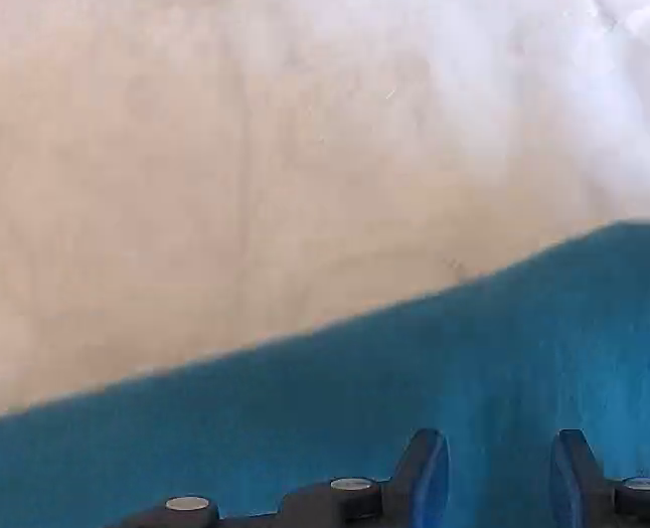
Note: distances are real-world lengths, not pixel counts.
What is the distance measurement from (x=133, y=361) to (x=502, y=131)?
132 millimetres

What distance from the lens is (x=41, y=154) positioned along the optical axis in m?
0.241

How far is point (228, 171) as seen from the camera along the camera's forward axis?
23.0 cm

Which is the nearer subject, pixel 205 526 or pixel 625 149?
pixel 205 526

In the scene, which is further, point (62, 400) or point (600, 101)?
point (600, 101)

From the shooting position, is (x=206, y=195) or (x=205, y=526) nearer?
(x=205, y=526)

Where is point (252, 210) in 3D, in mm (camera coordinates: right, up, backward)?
(-22, 16, -223)

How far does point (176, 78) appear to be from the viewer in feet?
0.818

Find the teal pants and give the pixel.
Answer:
(608, 371)

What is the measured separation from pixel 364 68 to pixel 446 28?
0.034 metres

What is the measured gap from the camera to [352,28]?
0.833 feet

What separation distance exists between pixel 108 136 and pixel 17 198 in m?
0.037

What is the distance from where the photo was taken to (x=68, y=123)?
0.245 meters

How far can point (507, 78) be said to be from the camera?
0.240 metres

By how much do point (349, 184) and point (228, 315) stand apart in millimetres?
54

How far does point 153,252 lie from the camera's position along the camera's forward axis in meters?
0.219

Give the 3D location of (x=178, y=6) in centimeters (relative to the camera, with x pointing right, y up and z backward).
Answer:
(-5.8, 9.5, -26.6)

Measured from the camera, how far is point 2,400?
0.666 feet
